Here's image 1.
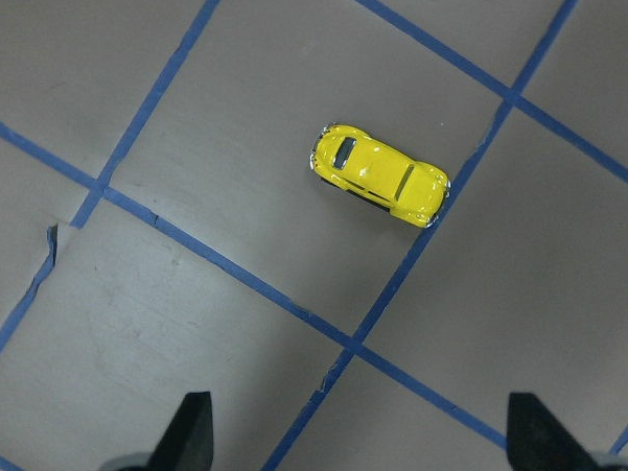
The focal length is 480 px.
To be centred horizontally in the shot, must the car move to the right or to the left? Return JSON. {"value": "left"}
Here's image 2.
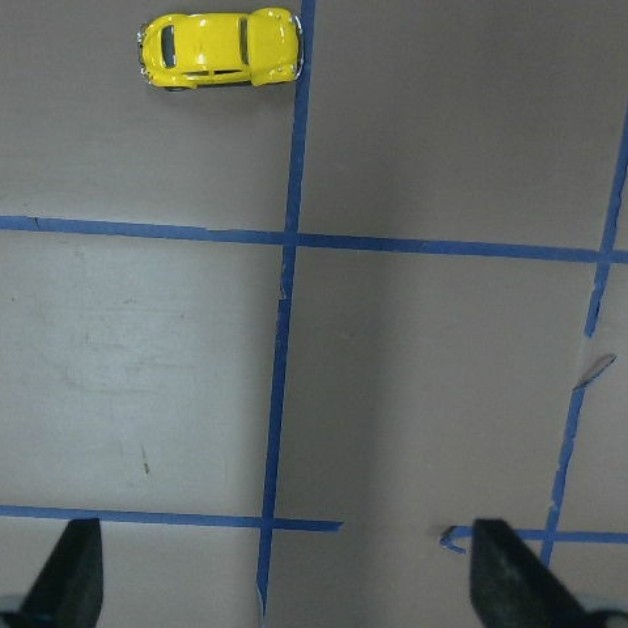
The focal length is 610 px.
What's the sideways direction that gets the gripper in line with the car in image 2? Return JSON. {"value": "left"}
